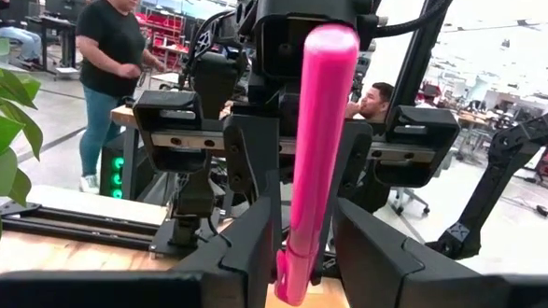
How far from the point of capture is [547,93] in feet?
12.65

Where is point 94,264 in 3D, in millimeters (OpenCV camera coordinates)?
(-341, 211, 573)

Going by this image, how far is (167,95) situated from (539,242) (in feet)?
15.36

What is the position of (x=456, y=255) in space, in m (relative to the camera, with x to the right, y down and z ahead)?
(0.428, 0.237, 0.687)

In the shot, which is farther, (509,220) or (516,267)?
(509,220)

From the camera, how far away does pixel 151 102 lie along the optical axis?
0.562 ft

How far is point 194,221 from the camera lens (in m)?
0.64

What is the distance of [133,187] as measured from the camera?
1.84 m

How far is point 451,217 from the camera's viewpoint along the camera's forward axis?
357.0 cm

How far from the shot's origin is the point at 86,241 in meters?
0.63

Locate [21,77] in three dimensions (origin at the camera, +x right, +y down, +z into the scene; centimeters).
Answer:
(-17.4, -5.2, 21.1)

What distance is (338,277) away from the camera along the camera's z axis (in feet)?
2.25

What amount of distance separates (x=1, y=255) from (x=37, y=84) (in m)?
0.52

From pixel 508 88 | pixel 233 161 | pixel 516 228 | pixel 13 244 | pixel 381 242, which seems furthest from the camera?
pixel 508 88

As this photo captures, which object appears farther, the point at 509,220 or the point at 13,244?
the point at 509,220

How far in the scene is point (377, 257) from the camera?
69 mm

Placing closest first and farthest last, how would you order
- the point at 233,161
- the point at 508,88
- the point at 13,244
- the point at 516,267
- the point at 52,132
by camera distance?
the point at 233,161
the point at 13,244
the point at 516,267
the point at 52,132
the point at 508,88

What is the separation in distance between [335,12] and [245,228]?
0.12 metres

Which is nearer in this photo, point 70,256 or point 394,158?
point 394,158

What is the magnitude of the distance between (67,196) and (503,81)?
16.705ft

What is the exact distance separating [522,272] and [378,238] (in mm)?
3659

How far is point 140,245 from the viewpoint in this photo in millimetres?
639

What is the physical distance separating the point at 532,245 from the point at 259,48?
445.5 cm
